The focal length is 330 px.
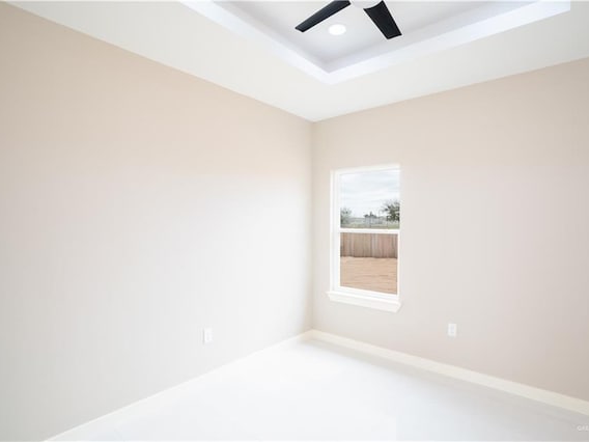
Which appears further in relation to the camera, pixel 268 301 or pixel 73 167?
pixel 268 301

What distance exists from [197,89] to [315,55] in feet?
3.47

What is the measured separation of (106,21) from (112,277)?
1622 millimetres

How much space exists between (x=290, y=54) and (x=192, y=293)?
6.77 ft

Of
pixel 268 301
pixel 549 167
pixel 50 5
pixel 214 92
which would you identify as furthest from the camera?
pixel 268 301

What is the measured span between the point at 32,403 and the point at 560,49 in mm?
4037

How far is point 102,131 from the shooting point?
2.23 meters

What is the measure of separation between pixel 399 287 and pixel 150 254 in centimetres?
230

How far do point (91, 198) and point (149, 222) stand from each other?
0.42 meters

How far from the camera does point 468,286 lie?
281 cm

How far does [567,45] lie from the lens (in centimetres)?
213

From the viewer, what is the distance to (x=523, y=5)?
81.2 inches

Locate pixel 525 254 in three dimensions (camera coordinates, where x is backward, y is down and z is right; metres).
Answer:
(-2.54, 0.27, 1.83)

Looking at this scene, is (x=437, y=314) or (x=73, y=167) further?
(x=437, y=314)

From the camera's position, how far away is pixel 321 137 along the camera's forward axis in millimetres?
3893

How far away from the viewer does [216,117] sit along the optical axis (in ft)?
9.59

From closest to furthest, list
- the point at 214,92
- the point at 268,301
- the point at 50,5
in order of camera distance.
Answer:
the point at 50,5
the point at 214,92
the point at 268,301

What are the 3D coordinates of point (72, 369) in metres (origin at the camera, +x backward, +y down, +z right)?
(-2.11, 0.94, -1.40)

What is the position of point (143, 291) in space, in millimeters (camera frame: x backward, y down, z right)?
(-2450, 516, -1110)

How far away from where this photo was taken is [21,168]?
1.92 m

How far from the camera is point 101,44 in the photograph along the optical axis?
2225 mm

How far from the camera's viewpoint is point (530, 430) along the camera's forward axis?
6.91 ft

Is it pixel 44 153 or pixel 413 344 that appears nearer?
pixel 44 153
